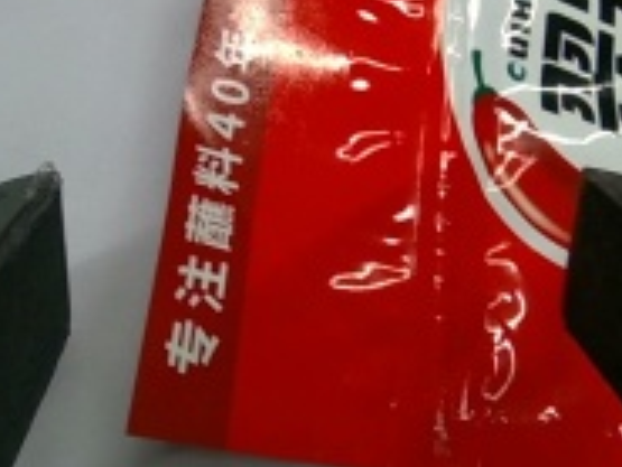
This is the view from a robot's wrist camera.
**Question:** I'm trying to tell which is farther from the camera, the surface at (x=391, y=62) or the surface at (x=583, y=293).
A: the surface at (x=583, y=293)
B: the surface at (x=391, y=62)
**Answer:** B

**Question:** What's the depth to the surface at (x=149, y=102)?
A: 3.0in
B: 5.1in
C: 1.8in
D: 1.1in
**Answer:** B

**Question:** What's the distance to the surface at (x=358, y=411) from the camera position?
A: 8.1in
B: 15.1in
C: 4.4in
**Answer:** C

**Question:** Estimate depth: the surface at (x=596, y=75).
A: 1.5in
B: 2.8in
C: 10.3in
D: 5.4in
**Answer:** D

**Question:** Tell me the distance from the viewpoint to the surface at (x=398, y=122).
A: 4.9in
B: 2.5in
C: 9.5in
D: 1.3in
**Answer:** A

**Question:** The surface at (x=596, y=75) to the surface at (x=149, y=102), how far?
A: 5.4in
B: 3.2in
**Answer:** B

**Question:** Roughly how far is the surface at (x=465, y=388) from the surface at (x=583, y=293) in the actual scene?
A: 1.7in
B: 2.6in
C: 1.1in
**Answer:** C

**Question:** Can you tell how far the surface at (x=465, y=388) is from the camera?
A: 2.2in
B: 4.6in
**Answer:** B

